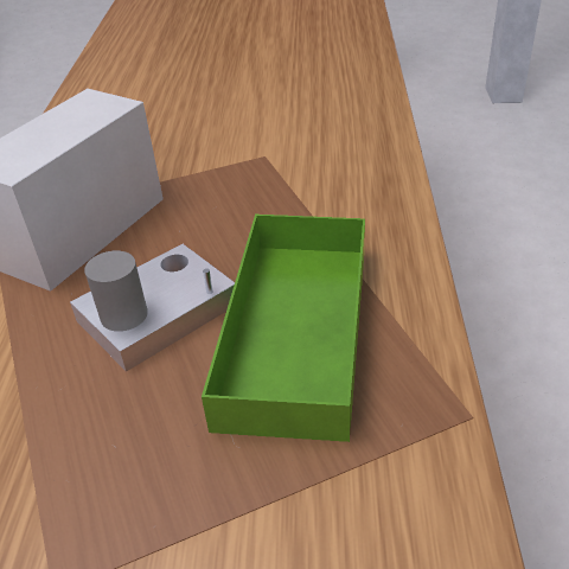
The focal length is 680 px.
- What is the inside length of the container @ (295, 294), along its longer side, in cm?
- About 28.8 centimeters
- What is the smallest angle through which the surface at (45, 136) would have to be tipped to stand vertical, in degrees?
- About 90°
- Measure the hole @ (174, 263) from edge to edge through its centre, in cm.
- About 3.3 centimeters
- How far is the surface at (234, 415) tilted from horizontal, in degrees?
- About 90°
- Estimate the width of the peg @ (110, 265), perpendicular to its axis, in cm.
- About 5.1 centimeters
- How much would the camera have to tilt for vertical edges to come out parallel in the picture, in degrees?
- About 41°
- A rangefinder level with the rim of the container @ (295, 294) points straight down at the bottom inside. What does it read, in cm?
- About 5.1 centimeters
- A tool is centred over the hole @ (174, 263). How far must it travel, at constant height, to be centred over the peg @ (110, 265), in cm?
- About 9.8 centimeters
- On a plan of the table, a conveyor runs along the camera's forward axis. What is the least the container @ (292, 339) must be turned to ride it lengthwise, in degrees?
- About 11°
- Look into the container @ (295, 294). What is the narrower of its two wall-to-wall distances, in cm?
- About 13.2 centimeters
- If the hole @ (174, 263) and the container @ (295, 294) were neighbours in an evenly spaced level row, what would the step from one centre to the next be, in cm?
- About 17.0 centimeters
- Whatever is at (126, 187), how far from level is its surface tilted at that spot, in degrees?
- About 90°
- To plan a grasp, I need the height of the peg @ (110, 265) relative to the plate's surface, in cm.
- About 6.9 centimeters
